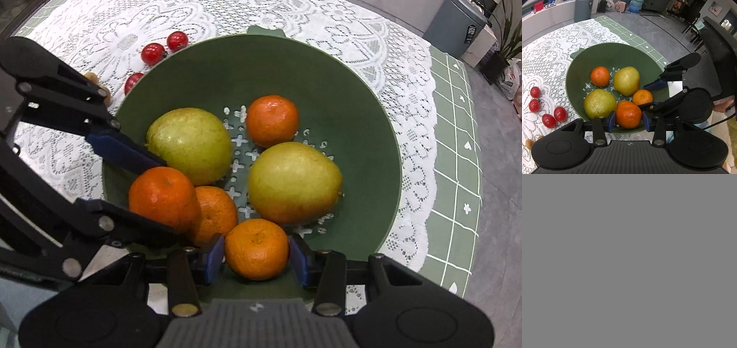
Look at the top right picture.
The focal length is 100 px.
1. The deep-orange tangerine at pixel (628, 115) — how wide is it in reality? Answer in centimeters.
Approx. 4.1 cm.
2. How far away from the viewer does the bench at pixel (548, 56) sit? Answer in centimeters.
Approx. 22.9 cm.
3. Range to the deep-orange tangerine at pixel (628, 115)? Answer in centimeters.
Approx. 14.3 cm.
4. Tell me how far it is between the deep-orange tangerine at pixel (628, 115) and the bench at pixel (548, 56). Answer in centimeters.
Approx. 31.1 cm.
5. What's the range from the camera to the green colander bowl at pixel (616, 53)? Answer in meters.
Approx. 0.234 m.
